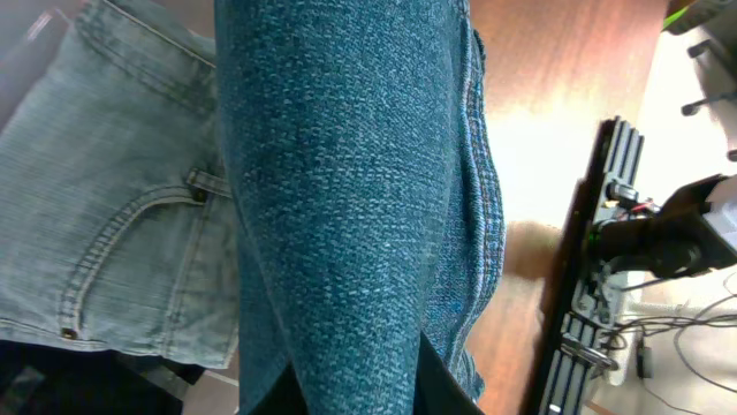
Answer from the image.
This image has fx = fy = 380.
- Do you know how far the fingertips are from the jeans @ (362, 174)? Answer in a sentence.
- The distance from the fingertips to the jeans @ (362, 174) is 4.6 cm.
